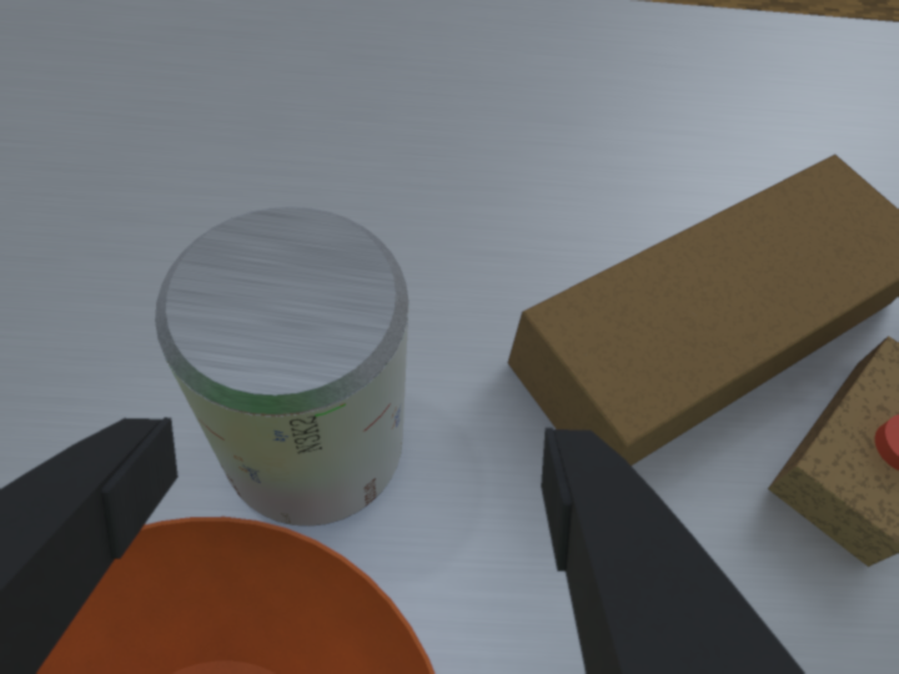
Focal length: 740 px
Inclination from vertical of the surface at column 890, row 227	90°
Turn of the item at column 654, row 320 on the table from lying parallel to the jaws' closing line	33°
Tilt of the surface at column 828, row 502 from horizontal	90°
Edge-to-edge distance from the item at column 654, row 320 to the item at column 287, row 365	5.6 centimetres
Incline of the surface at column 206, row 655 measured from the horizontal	43°
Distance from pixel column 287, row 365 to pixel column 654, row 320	16.1 centimetres
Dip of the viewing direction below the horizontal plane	59°
